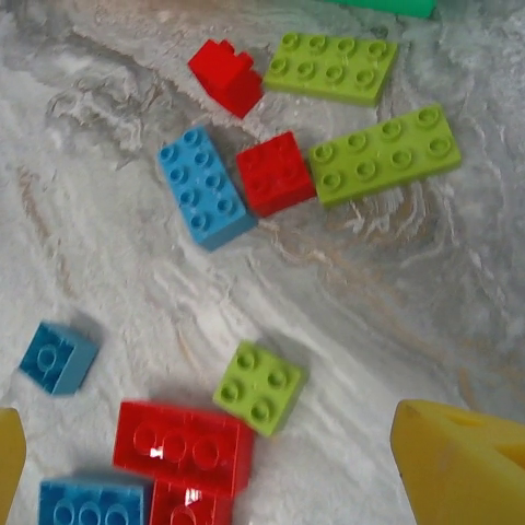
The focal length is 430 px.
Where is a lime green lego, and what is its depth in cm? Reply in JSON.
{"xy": [346, 70], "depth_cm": 22.1}
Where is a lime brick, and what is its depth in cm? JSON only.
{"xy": [260, 385], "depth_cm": 19.1}
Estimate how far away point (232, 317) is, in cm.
22.4
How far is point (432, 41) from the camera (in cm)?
21.5
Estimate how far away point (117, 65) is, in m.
0.307
